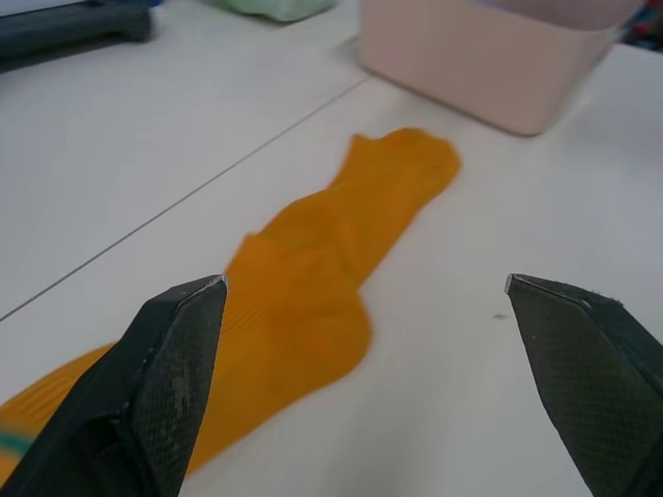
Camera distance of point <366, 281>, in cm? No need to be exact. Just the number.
26

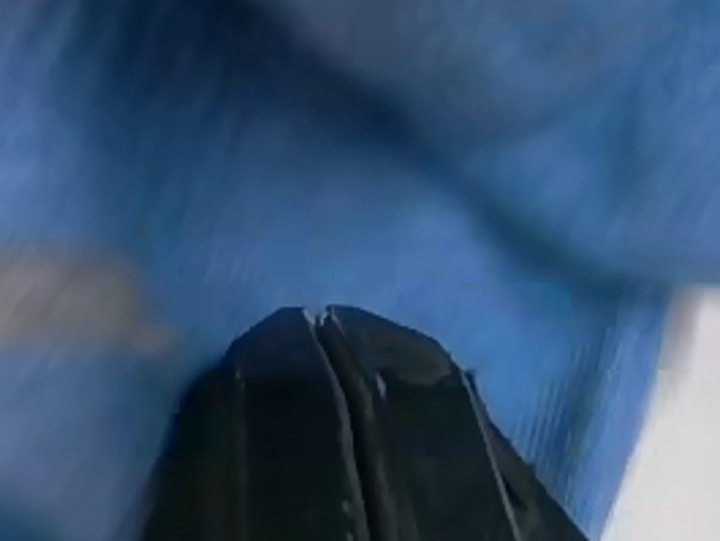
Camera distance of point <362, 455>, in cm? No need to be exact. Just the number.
7

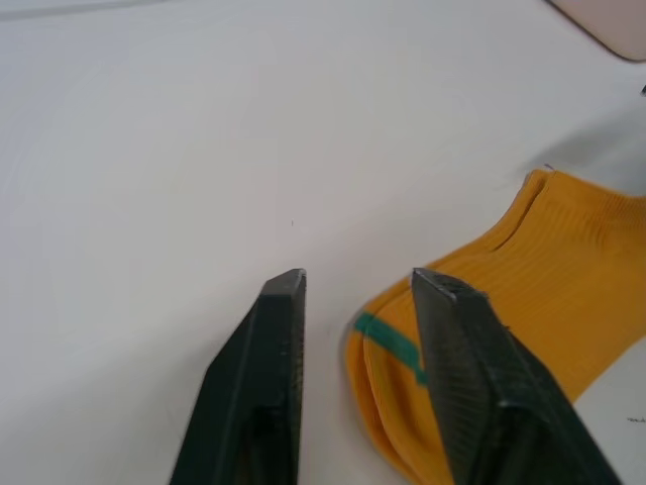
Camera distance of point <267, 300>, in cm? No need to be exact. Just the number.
8

